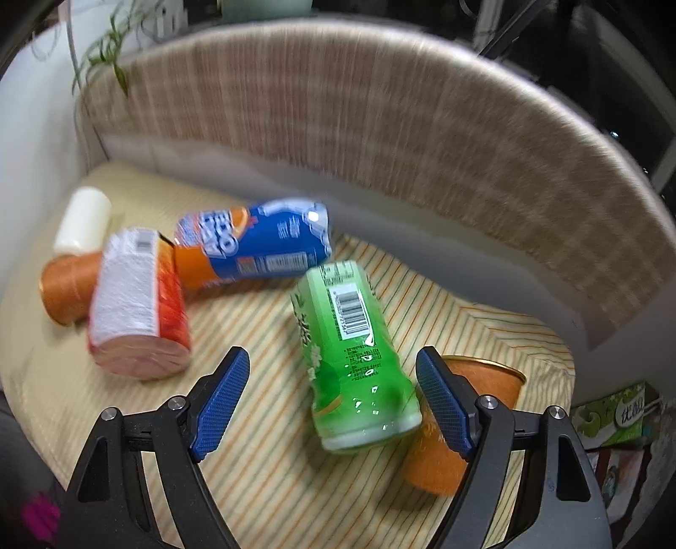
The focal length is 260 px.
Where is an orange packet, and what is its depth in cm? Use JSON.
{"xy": [140, 308], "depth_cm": 12.4}
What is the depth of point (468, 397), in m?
0.07
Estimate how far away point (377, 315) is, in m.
0.16
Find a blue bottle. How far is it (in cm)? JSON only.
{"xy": [258, 245], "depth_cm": 17.8}
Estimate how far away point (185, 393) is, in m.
0.17
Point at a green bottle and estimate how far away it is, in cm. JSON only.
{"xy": [355, 359], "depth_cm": 13.7}
